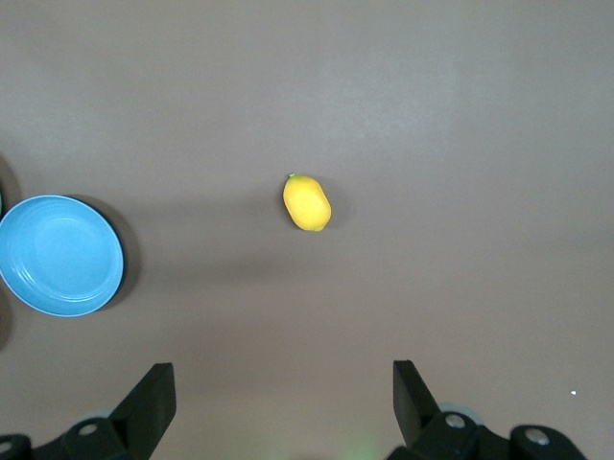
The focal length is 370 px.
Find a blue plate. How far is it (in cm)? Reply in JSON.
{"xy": [60, 249], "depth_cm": 58.5}
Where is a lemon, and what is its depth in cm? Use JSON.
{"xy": [308, 205], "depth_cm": 53.0}
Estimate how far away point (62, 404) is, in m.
0.661
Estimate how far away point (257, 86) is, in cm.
54.7
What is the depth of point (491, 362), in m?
0.642
